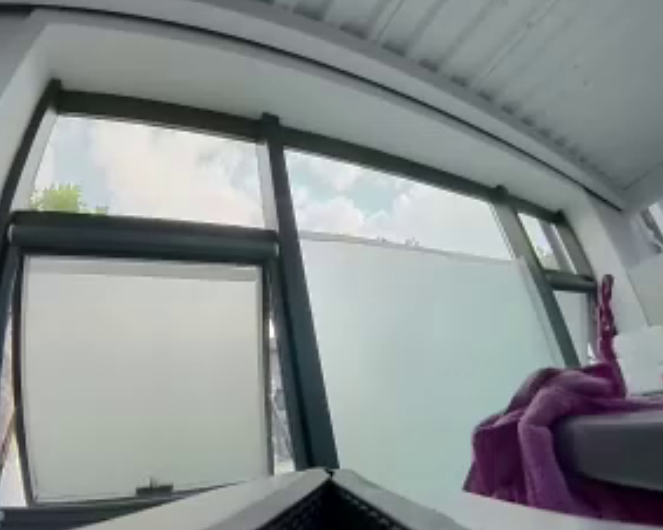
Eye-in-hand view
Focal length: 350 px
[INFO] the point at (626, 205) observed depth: 310 cm.
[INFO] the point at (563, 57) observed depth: 179 cm.
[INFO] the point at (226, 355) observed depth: 112 cm.
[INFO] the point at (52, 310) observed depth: 89 cm.
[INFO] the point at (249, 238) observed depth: 116 cm.
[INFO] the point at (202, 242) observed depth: 107 cm.
